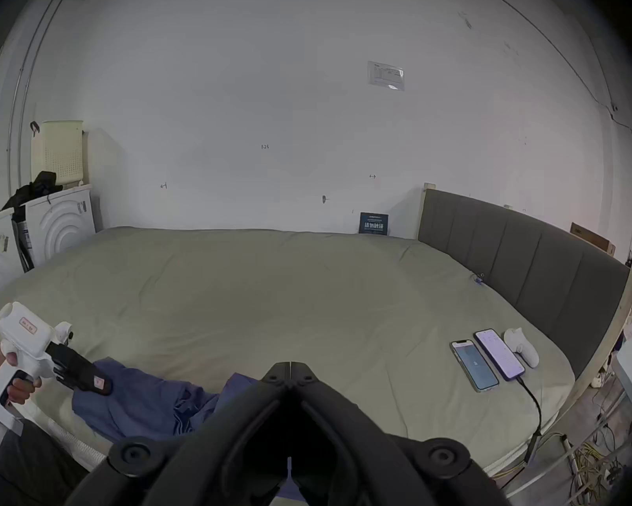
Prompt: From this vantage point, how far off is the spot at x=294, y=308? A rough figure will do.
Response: Close to 52 centimetres.

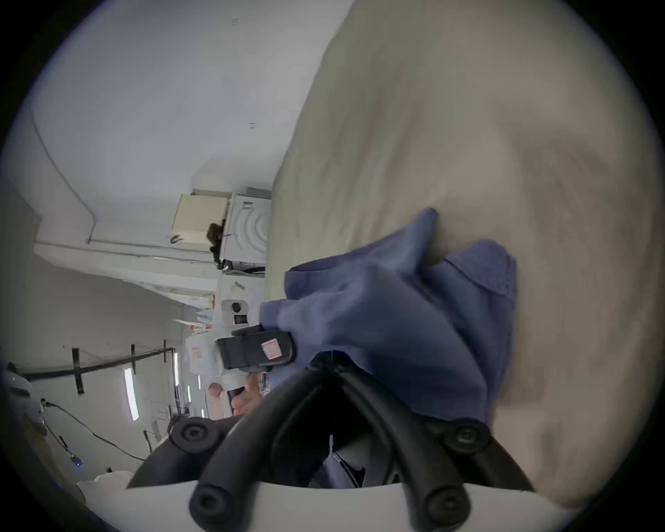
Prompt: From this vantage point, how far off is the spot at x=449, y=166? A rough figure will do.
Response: Close to 10 centimetres.

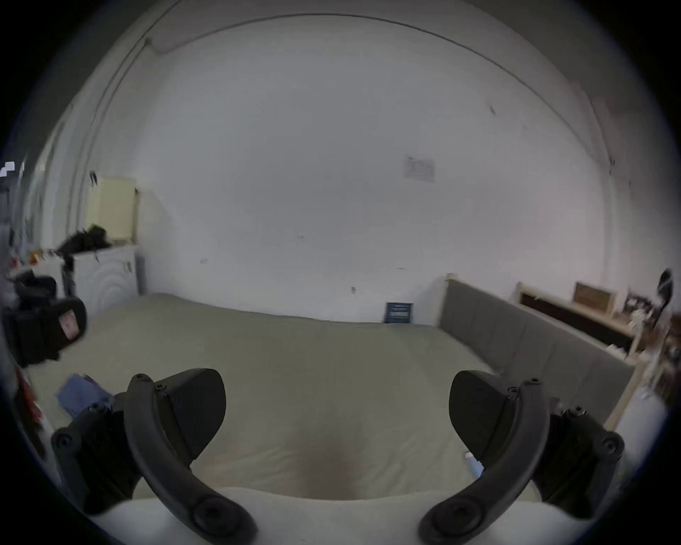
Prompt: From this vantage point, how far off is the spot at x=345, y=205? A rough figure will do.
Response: Close to 110 centimetres.

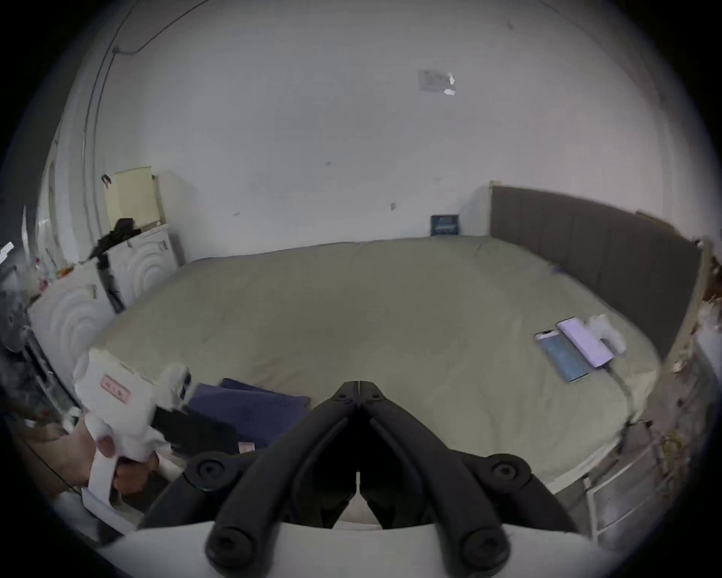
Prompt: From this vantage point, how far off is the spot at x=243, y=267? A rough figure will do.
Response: Close to 103 centimetres.

